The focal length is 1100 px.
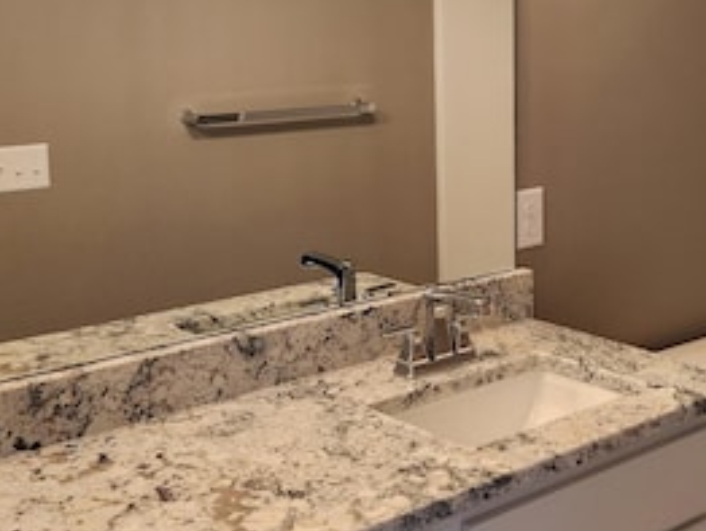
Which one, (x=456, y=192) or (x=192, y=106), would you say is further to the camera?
(x=456, y=192)

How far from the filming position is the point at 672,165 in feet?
7.79

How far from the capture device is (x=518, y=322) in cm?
215

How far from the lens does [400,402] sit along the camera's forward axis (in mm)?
1768

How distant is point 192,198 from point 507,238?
0.67 meters

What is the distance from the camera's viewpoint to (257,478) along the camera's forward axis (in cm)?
146

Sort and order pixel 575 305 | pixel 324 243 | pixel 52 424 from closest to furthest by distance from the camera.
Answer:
pixel 52 424 → pixel 324 243 → pixel 575 305

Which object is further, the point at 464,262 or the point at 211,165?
the point at 464,262

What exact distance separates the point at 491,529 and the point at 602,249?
0.97 metres

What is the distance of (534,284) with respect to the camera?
7.22 feet

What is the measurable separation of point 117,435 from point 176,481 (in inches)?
8.3

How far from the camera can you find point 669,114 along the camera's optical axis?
2343 mm

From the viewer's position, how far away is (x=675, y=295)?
8.01ft

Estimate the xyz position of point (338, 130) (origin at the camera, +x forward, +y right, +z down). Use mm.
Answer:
(1898, -24, -234)

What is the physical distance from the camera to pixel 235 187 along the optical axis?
1.80 metres

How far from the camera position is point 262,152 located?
1.81 meters

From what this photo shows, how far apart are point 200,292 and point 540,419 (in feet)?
2.00

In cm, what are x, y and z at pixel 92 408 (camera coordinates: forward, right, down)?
(165, -36, 20)

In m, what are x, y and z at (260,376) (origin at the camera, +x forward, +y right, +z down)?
(1.81, -0.14, 0.17)

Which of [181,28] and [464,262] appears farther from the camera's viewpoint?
[464,262]

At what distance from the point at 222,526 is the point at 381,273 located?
0.74 m

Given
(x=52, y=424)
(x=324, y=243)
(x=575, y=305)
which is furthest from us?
(x=575, y=305)

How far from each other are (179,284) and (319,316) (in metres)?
0.25
